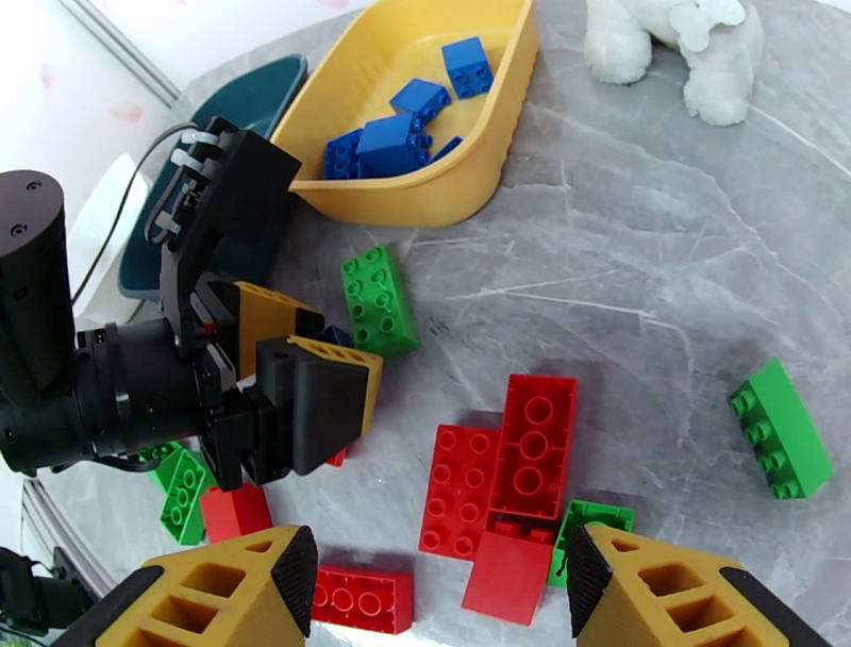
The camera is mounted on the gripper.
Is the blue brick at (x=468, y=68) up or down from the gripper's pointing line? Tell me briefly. The gripper should go up.
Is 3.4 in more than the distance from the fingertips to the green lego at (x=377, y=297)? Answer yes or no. no
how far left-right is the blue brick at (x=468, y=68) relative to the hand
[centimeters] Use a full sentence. The lateral shift required before the jaws line up with the blue brick at (x=468, y=68) is 2.2 cm right.
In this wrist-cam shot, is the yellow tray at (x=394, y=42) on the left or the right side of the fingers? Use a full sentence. To grasp the yellow tray at (x=394, y=42), the jaws have to slide left.
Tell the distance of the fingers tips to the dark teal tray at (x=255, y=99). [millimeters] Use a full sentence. The Euclidean distance from the gripper fingertips to the dark teal tray at (x=255, y=99) is 447 mm.
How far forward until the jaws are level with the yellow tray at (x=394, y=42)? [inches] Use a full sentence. The approach-axis offset between the TCP and the yellow tray at (x=394, y=42) is 14.9 in.
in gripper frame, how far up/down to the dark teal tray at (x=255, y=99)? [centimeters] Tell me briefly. Move the gripper 11.4 cm up.
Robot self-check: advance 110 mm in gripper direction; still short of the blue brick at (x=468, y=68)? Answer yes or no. yes
